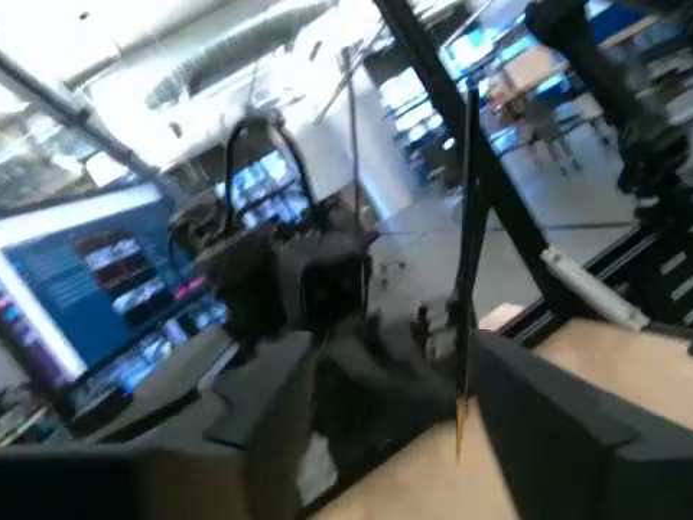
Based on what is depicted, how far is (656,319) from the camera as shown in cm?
67.4

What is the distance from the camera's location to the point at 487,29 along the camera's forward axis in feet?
14.58

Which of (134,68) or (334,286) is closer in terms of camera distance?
(334,286)

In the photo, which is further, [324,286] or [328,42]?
[328,42]

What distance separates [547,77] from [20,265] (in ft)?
13.98

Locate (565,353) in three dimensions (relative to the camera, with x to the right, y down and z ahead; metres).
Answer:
(0.278, 0.119, 0.592)

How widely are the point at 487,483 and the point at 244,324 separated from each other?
31.0 cm

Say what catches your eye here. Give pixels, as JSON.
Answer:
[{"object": "thin brush", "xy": [467, 252]}]

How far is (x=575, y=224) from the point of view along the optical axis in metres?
3.14

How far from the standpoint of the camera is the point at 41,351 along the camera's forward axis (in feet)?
3.17

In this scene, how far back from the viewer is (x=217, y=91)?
4450 mm

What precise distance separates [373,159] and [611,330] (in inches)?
171.93

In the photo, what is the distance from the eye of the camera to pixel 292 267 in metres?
0.29

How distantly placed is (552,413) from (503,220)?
23.47 inches

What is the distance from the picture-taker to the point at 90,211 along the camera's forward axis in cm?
122.3

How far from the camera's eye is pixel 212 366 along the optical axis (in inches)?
43.01

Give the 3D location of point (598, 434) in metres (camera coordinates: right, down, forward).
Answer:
(0.033, 0.023, 0.061)
